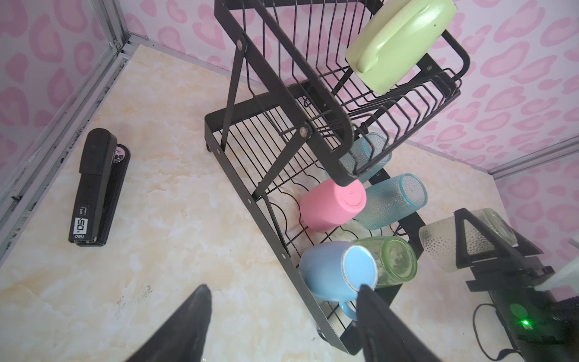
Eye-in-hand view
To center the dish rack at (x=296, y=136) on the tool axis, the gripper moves 1.5cm right and 4.1cm up.
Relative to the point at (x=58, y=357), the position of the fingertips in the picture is higher.
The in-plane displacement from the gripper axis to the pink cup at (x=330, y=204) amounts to 7.7cm right and 7.9cm down.
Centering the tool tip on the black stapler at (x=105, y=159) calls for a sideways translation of 24.0cm left.
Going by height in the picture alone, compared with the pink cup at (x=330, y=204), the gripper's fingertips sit lower.
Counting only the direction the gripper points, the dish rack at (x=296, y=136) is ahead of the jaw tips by 11.2cm.
